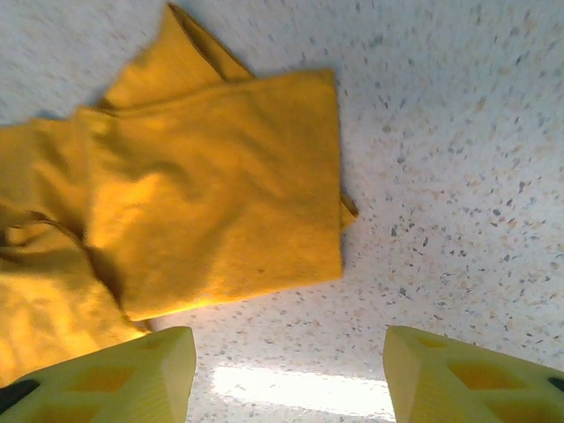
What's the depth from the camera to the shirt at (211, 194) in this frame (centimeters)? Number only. 19.9
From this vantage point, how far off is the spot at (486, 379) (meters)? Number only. 0.070
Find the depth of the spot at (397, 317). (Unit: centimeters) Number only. 18.0
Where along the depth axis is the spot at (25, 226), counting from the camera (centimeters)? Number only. 23.1
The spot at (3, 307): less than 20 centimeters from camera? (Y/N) N.
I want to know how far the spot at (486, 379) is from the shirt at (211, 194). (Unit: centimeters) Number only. 16.0
